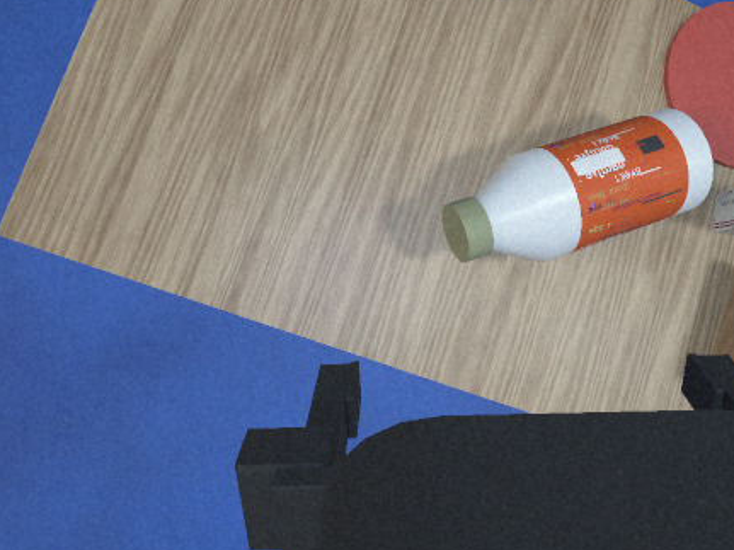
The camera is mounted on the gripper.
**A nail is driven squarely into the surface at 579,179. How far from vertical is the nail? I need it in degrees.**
11

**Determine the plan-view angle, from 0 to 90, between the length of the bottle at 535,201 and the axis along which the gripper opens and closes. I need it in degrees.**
18

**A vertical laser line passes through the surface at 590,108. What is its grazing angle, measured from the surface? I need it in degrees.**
90

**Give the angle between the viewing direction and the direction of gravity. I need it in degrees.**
11

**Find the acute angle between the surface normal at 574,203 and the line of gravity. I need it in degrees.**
10

